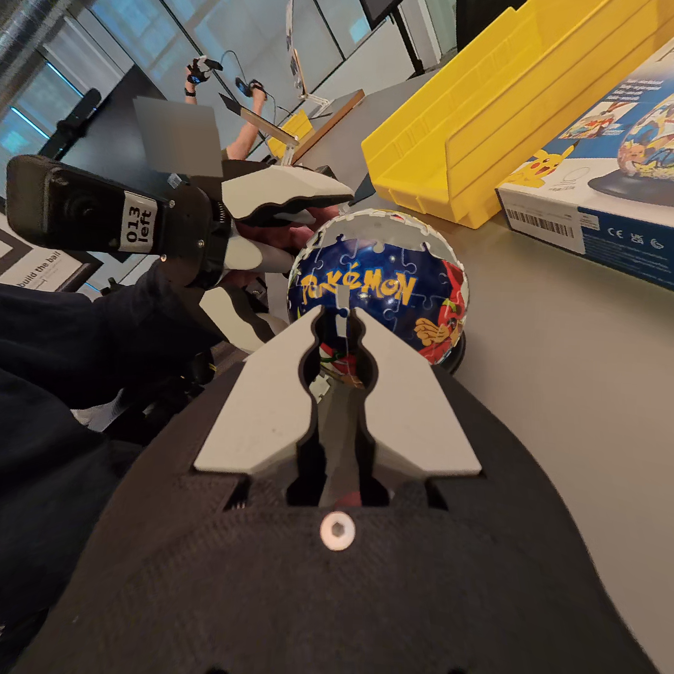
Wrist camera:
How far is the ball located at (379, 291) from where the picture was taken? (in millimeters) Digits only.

150

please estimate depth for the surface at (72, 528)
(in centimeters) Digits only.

20.6

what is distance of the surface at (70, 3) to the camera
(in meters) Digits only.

3.033

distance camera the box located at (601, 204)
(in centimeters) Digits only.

17.2

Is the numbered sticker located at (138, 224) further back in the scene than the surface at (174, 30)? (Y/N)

N

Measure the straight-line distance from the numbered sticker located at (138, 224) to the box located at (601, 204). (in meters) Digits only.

0.302

